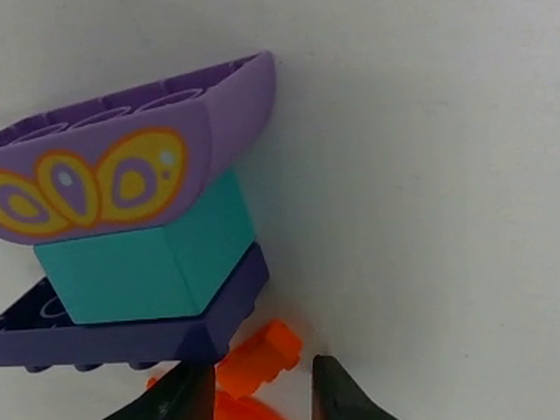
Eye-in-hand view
- I need the width of the small orange plastic brick at pixel (273,347). (Unit: cm) Tell me briefly.
- About 1.2 cm across.
